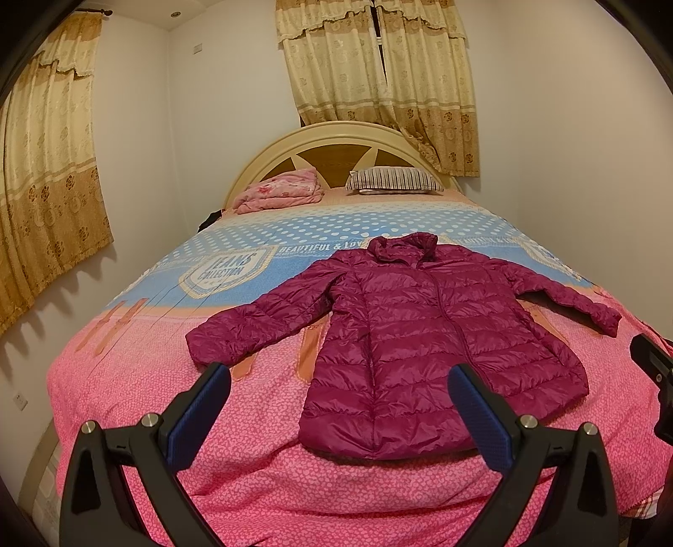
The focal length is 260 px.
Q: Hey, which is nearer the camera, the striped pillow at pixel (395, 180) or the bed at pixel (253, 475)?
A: The bed
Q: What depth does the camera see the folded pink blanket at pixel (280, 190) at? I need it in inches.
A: 58.9 in
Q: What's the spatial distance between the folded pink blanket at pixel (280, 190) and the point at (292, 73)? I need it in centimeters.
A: 102.7 cm
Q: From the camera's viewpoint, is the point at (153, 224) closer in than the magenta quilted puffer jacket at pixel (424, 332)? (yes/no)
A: No
